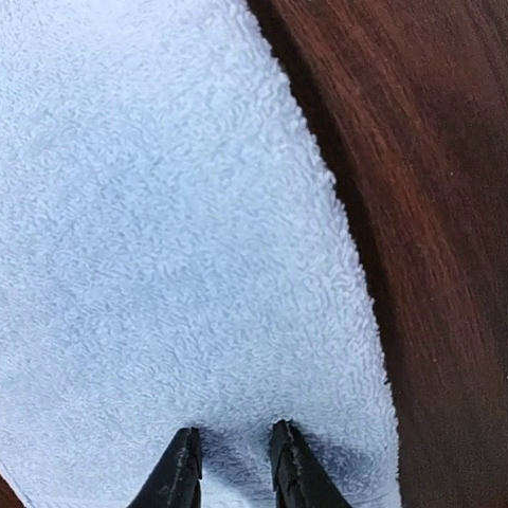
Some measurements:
**Question:** In this wrist-cam shot, should you move up or down to point straight at the blue towel seen at (124, 265)? Reply in plain English.
**Answer:** That's a move up.

**Question:** how much left or right till im lined up with the blue towel seen at (124, 265)
Reply in plain English.
**Answer:** Looks like 1.0 inches to the left.

**Question:** What is the projected distance from the fingertips to the blue towel seen at (124, 265) along the approach direction? Reply in plain English.
**Answer:** Around 0.4 inches forward.

